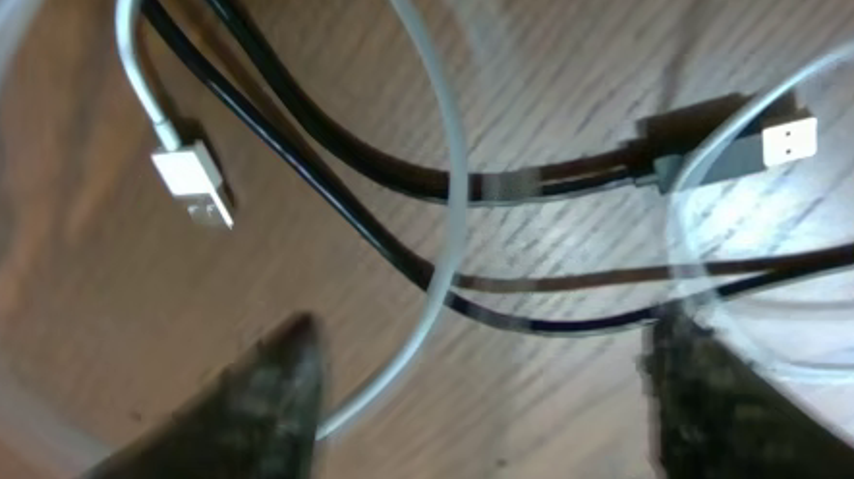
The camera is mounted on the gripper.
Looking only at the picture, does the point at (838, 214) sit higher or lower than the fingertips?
higher
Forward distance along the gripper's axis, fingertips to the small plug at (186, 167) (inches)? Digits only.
3.2
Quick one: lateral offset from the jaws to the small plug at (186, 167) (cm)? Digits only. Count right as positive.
-7.9
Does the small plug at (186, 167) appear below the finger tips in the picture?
no
